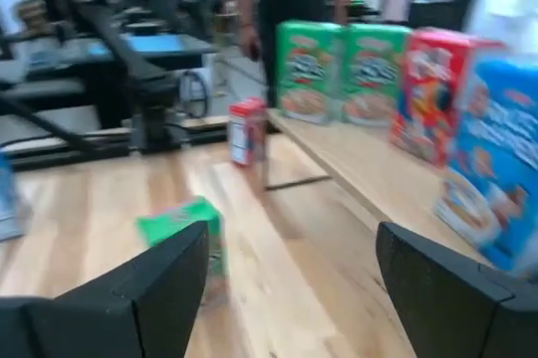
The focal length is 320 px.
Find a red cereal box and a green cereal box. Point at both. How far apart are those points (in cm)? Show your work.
Red cereal box: pixel (246, 125), depth ≈ 60.2 cm
Green cereal box: pixel (375, 41), depth ≈ 38.8 cm
Difference in the image plane ≈ 18.1 cm
Depth difference = 60.2 − 38.8 = 21.4 cm
Straight-line distance = √(difference in the image plane² + depth difference²) = √(18.1² + 21.4²) = 28.0 cm
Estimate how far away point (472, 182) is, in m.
0.223
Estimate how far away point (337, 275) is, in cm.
40.4
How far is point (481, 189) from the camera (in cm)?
21.6
